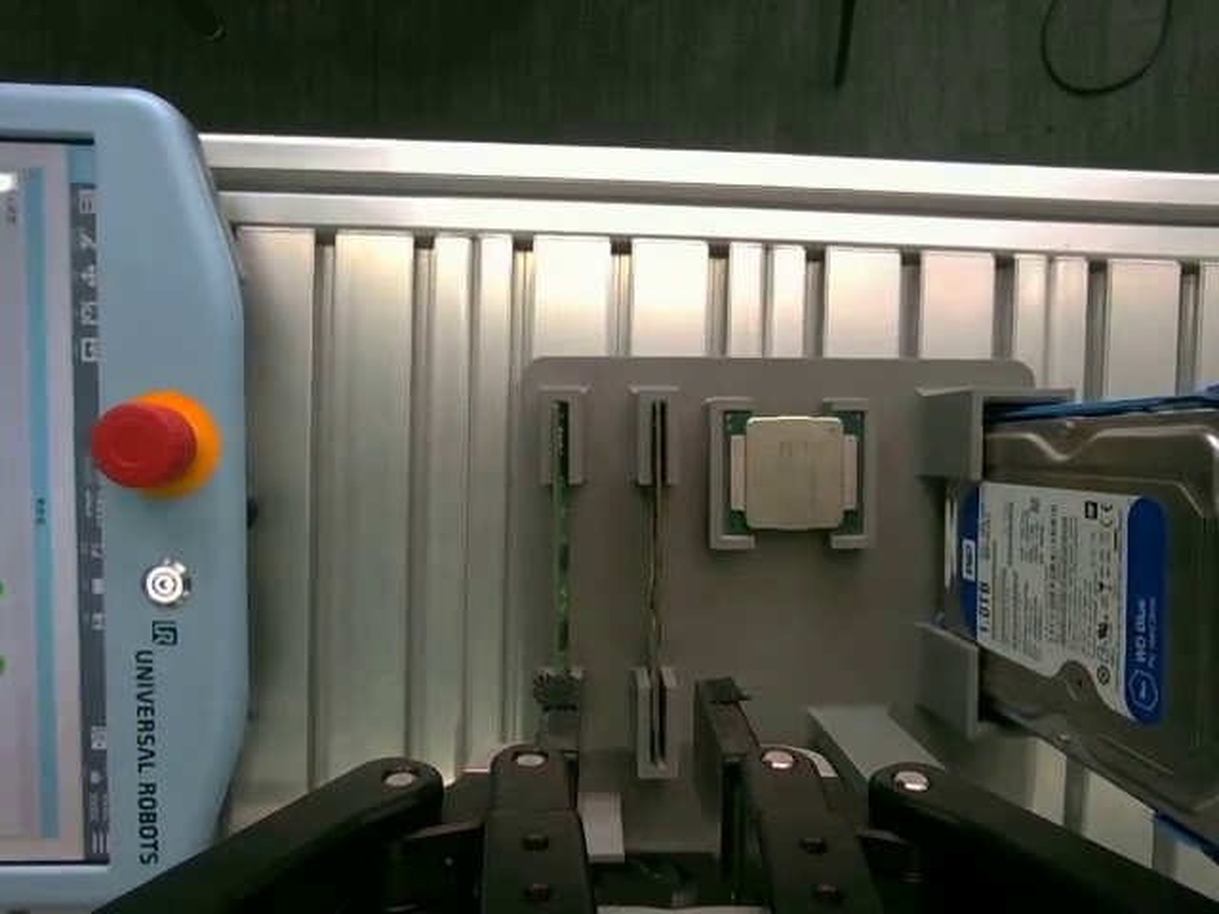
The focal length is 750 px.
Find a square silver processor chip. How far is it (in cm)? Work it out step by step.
Location: (793, 452)
Edge pixels: (795, 417), (795, 530)
Size in pixels = 530 - 417 = 113 px
Physical size ≈ 4.3 cm
Depth = focal length * physical size / size in pixels = 750 * 4.3 / 113 = 28.5 cm
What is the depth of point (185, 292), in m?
0.26
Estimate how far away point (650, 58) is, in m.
1.13
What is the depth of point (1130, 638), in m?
0.20
